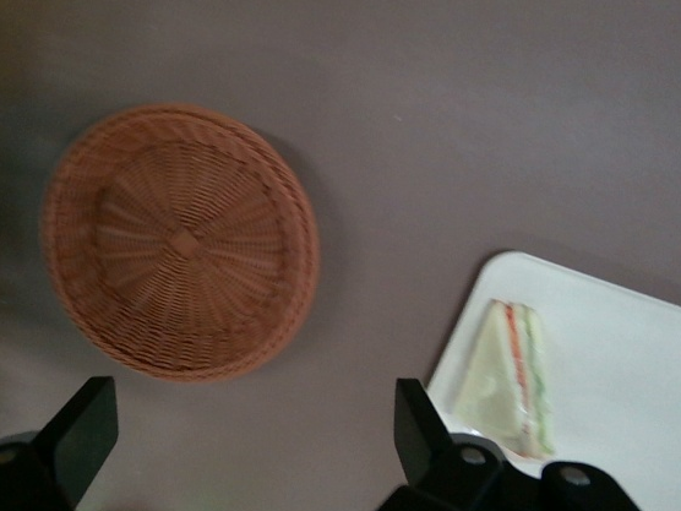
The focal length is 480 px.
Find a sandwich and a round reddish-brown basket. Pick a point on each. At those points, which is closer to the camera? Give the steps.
Sandwich: at (512, 378), depth ≈ 45.9 cm
Round reddish-brown basket: at (180, 240), depth ≈ 51.7 cm
Depths: 45.9 < 51.7
Answer: sandwich
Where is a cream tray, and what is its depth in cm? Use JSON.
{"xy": [622, 348], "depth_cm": 49.8}
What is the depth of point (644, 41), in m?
0.432
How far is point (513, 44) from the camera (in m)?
0.446
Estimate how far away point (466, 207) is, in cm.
48.7
